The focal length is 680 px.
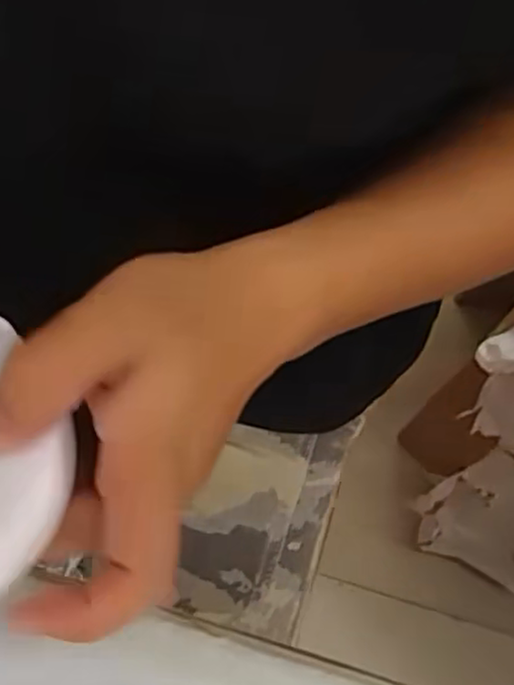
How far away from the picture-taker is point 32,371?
0.198 metres

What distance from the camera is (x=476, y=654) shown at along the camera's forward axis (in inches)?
36.57

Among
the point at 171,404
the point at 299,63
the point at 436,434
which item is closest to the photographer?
the point at 171,404

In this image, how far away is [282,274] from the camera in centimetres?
25.2

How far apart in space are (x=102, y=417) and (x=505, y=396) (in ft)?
2.141

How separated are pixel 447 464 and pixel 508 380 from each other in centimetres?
21.6

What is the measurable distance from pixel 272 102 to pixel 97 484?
17.3 cm

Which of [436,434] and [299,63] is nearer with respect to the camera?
[299,63]

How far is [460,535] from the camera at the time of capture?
99.0 cm

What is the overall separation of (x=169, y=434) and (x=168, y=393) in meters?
0.012

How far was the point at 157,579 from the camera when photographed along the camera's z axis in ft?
0.597

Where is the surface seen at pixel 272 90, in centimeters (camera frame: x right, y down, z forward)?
(0.4, -9.4, 30.0)

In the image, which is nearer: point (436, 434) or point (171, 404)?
point (171, 404)

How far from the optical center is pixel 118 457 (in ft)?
0.648

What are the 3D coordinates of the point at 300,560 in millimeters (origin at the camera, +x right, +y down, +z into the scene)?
(28, 135, 412)

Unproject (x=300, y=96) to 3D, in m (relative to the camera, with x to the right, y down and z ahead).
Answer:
(0.015, -0.090, 0.294)

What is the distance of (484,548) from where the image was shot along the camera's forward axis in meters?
0.963

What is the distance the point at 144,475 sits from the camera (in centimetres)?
19.2

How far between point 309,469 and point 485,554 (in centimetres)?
65.2

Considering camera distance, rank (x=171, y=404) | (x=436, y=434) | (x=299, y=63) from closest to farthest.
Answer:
(x=171, y=404)
(x=299, y=63)
(x=436, y=434)

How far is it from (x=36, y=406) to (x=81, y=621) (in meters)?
0.064

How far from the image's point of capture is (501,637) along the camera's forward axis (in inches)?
37.08
